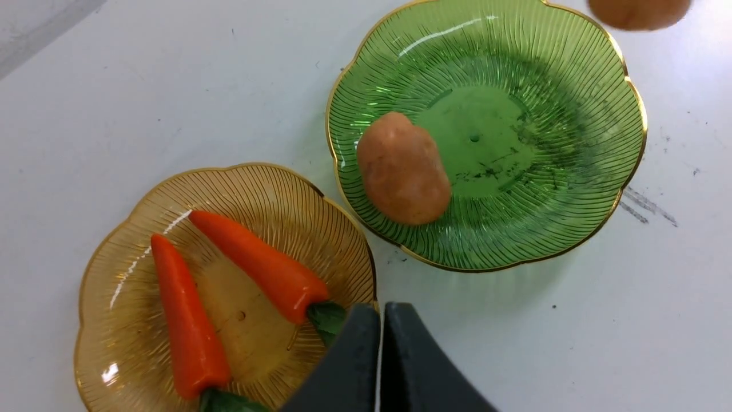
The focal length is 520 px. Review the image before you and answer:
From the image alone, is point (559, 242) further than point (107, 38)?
No

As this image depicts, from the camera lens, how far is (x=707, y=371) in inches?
14.93

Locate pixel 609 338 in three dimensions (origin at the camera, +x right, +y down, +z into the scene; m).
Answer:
(0.184, 0.096, 0.395)

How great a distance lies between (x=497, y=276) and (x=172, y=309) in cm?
26.2

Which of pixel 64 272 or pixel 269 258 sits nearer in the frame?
pixel 269 258

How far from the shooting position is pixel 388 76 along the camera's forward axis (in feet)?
1.516

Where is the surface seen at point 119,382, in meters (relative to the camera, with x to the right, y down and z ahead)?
(-0.199, 0.136, 0.415)

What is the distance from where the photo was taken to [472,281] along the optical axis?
422mm

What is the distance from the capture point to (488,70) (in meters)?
0.470

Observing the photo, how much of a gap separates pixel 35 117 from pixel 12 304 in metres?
0.192

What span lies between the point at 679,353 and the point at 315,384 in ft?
1.294

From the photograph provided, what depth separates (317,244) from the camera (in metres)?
0.435

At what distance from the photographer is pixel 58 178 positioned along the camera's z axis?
508 mm

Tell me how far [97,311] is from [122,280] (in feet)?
0.098

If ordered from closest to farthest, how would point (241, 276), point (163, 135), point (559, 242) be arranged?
point (559, 242), point (241, 276), point (163, 135)

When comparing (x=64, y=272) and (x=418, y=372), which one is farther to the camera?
(x=64, y=272)

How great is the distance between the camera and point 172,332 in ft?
1.336

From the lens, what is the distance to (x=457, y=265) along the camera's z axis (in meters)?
0.391

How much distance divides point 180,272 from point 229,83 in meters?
0.197

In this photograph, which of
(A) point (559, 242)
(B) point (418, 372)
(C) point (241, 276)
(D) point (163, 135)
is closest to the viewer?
(B) point (418, 372)

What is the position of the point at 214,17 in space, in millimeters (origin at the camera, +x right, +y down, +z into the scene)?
(-160, -202, 537)

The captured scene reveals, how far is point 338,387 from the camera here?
8.0 centimetres

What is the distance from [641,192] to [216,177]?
1.158ft
